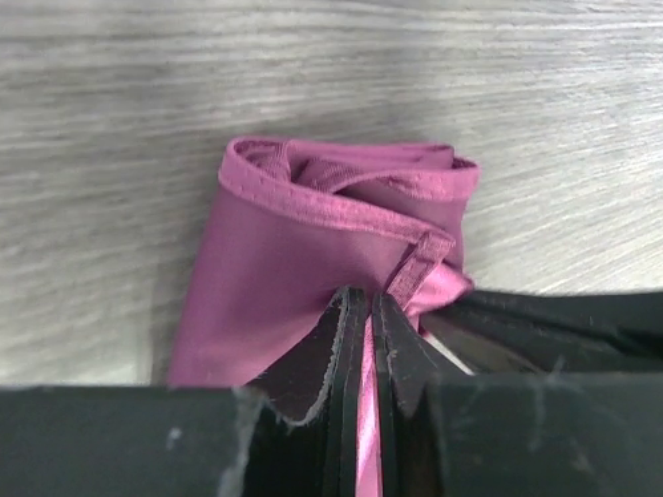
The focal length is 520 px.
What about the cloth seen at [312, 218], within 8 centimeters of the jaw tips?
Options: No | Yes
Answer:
Yes
